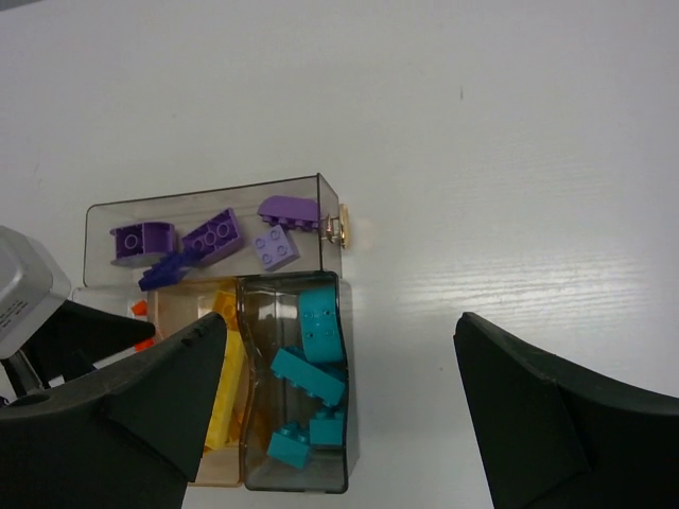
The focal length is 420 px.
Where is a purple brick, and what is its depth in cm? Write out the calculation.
Pixel: (277, 249)
Edges: (266, 232), (284, 265)
Size in the image = sqrt((284 - 266)^2 + (265 - 232)^2) = 38 px
Physical size: about 3.3 cm
Distance from the camera = focal length * physical size / size in the image = 420 * 3.3 / 38 = 36.5 cm
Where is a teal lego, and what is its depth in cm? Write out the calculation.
Pixel: (321, 338)
Edges: (314, 289), (325, 361)
Size in the image = sqrt((325 - 314)^2 + (361 - 289)^2) = 73 px
Physical size: about 5.9 cm
Distance from the camera = focal length * physical size / size in the image = 420 * 5.9 / 73 = 33.9 cm
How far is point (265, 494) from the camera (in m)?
0.367
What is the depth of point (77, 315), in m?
0.266
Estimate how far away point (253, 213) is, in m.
0.403
